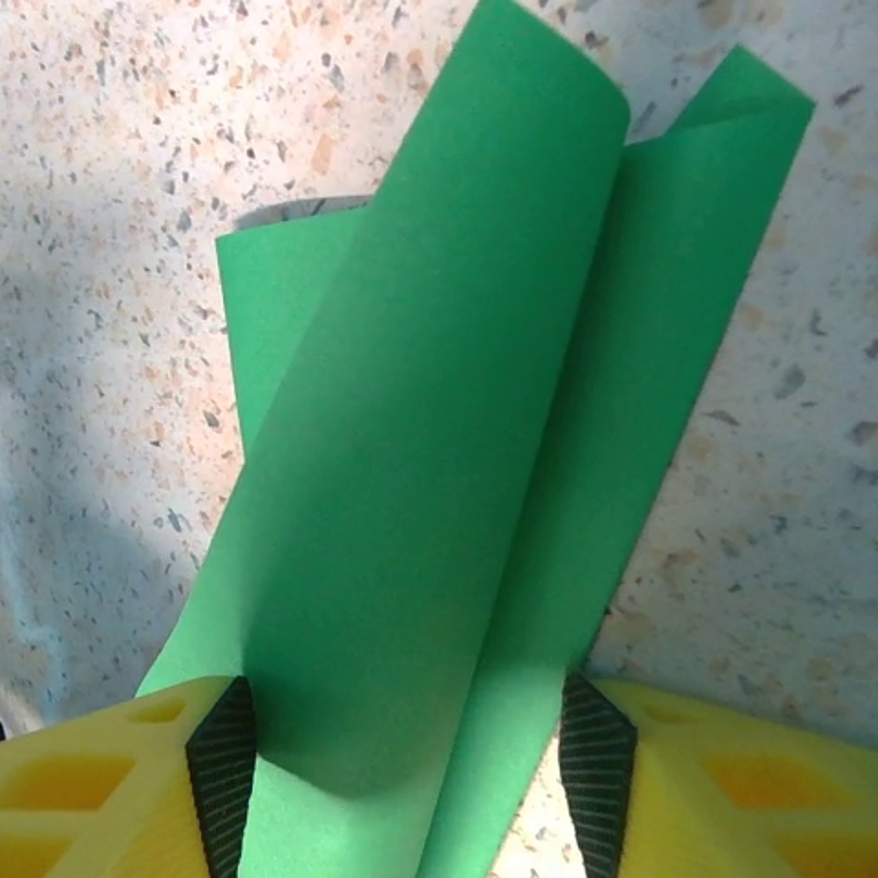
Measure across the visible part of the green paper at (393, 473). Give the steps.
True size ≈ 10.2 cm
Edges: (249, 822), (569, 48)
Size in pixels = sqrt((569 - 249)^2 + (822 - 48)^2) = 838 px
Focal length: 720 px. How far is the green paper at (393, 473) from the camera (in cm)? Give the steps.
Distance = focal length * true size / size in pixels = 720 * 10.2 / 838 = 8.8 cm
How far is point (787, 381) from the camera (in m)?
0.071
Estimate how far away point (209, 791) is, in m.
0.076
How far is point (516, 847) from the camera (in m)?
0.105
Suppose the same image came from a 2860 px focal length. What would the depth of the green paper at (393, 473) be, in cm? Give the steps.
Distance = focal length * true size / size in pixels = 2860 * 10.2 / 838 = 34.8 cm
